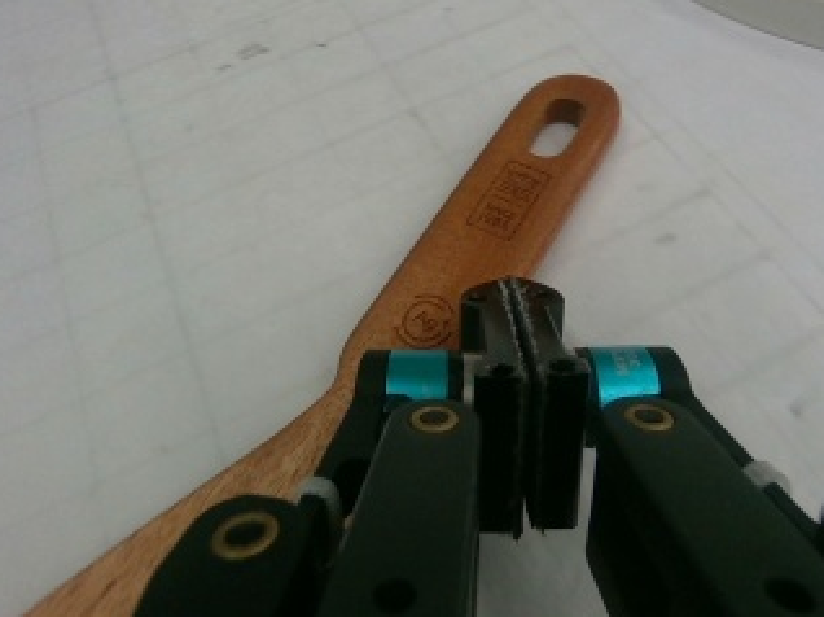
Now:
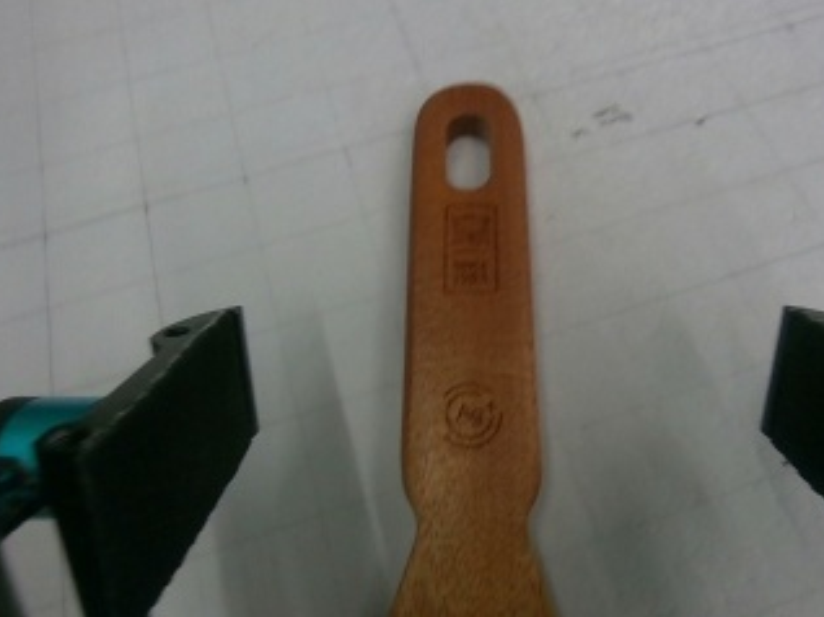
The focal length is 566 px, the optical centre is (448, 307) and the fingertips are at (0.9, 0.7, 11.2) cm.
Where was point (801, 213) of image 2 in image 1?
[393, 92]
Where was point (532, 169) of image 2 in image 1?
[183, 98]
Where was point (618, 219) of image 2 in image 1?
[244, 120]
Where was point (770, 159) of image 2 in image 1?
[374, 60]
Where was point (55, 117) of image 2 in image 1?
out of view
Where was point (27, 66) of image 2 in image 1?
out of view
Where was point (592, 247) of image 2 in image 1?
[219, 143]
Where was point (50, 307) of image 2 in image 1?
out of view
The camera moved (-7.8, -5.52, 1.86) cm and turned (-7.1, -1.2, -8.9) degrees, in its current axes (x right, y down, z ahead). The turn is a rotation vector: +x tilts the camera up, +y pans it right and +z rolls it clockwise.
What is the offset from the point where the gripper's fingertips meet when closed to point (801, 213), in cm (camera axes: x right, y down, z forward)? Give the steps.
Same point in image 1: (393, 92)
Lens distortion: small
Without the rotation = (393, 92) rotated by (7.1, 1.2, 8.9) degrees = (444, 2)
Shift in x = 444 - 801 = -357 px
Pixels from centre = 444 - 448 = -4 px
Depth = (focal length × move right - pixels from centre × move ahead) / shift = (566 × (-7.8) - (-4) × 1.86) / (-357) = (-4414.8 - (-7.44)) / (-357) = -4407.36 / (-357) = 12.3 cm
Right of the camera = (x - centre x) × depth / focal length = (801 - 448) × 12.3 / 566 = 7.7 cm
Down from the camera = (y - centre y) × depth / focal length = (213 - 307) × 12.3 / 566 = -2.0 cm
From the fingertips = (right, down, depth) - fingertips = (7.7, -2.0, 12.3) - (0.9, 0.7, 11.2) = (6.8, -2.7, 1.1) cm
Is that point where the fingertips would close? no
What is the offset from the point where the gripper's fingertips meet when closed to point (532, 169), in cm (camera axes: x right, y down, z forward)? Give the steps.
Same point in image 1: (183, 98)
Lens distortion: small
Without the rotation = (183, 98) rotated by (7.1, 1.2, 8.9) degrees = (225, -24)
Shift in x = 225 - 532 = -307 px
Pixels from centre = 225 - 448 = -223 px
Depth = (focal length × move right - pixels from centre × move ahead) / shift = (566 × (-7.8) - (-223) × 1.86) / (-307) = (-4414.8 - (-414.78)) / (-307) = -4000.02 / (-307) = 13.0 cm
Right of the camera = (x - centre x) × depth / focal length = (532 - 448) × 13.0 / 566 = 1.9 cm
Down from the camera = (y - centre y) × depth / focal length = (169 - 307) × 13.0 / 566 = -3.2 cm
From the fingertips = (right, down, depth) - fingertips = (1.9, -3.2, 13.0) - (0.9, 0.7, 11.2) = (1.0, -3.9, 1.8) cm
Is that point where the fingertips would close? no
